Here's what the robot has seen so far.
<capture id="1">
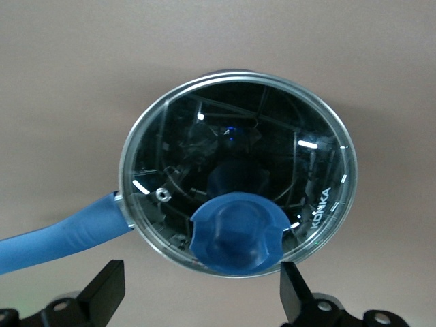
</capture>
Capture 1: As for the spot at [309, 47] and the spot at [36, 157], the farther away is the spot at [36, 157].
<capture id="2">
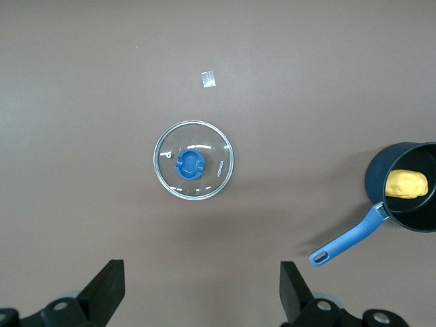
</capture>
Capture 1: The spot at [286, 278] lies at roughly 13.4 cm from the camera.
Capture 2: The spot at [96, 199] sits 59.1 cm from the camera.
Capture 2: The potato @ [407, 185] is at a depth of 51.1 cm.
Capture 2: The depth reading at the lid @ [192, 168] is 52.0 cm.
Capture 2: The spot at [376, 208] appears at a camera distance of 49.4 cm.
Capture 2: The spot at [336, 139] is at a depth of 54.9 cm.
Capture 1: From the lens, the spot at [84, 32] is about 22.5 cm away.
